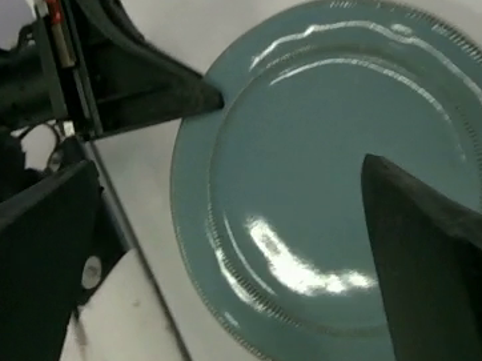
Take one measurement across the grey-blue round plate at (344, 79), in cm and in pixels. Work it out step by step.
Real size: about 23.0 cm
Opposite edges: (216, 318), (477, 47)
Apparent size = sqrt((477 - 216)^2 + (318 - 47)^2) = 376 px
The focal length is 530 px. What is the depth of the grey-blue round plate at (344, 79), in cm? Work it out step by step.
Distance = focal length * real size / apparent size = 530 * 23.0 / 376 = 32.4 cm
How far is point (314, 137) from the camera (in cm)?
35.2
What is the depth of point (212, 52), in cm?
49.2
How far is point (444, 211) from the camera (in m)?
0.100
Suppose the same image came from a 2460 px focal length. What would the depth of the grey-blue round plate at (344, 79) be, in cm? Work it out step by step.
Distance = focal length * real size / apparent size = 2460 * 23.0 / 376 = 150.5 cm
